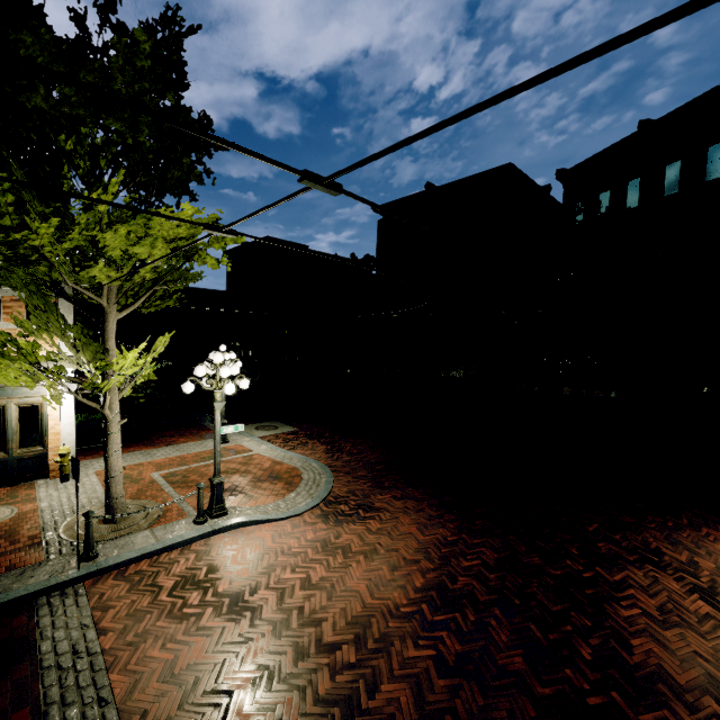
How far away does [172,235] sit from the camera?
22.9ft

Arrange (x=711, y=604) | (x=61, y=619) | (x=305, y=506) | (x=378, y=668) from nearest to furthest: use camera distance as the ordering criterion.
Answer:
(x=378, y=668)
(x=61, y=619)
(x=711, y=604)
(x=305, y=506)

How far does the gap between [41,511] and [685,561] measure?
13780mm

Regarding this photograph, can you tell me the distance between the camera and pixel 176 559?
6.75 m

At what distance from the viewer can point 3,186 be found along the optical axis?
4.68 m

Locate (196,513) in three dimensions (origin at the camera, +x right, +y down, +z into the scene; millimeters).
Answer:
(-3744, 3512, 8234)

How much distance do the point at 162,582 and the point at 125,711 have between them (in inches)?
87.7

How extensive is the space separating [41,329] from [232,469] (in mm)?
6052

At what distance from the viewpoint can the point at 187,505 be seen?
8.59 metres

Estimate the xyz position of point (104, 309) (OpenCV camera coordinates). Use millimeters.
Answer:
(-5299, -1036, 7453)

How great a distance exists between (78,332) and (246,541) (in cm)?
515

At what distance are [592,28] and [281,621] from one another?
103 metres

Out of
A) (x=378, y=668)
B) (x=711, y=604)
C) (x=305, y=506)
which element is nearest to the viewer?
(x=378, y=668)

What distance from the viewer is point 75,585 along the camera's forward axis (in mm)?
5992

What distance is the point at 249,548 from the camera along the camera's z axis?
7188mm

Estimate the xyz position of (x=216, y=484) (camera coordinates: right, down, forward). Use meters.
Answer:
(-3.20, 2.78, 8.04)

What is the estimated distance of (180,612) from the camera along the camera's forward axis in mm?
5477

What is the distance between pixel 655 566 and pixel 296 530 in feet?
23.8

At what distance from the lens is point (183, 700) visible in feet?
13.7

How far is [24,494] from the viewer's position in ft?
29.5

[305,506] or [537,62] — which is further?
[537,62]

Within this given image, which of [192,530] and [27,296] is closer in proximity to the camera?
[27,296]

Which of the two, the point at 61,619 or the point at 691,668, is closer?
the point at 691,668
